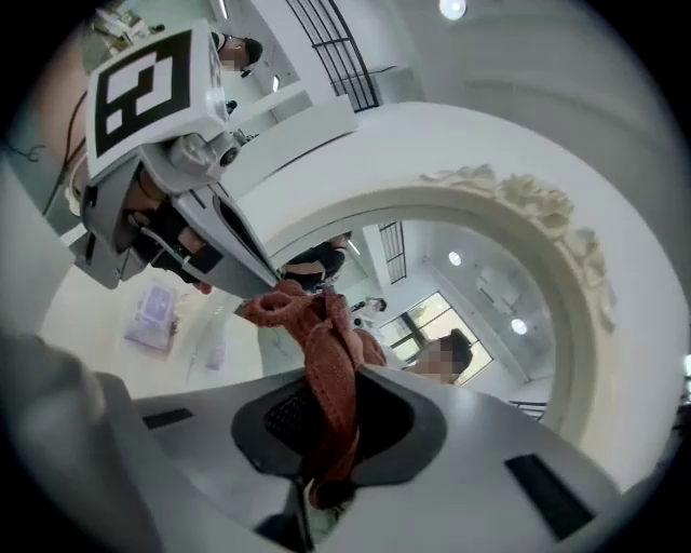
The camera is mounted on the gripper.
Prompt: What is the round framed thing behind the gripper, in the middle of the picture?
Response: A mirror

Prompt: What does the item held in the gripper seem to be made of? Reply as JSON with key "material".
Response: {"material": "fabric"}

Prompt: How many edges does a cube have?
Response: 12

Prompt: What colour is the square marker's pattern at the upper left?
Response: Black on white

Prompt: Need depth of the cloth near (325, 346) from the camera. (Unit: centimeters) A rough figure will do.
Response: about 8 cm

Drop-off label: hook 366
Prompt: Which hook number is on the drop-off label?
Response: 366

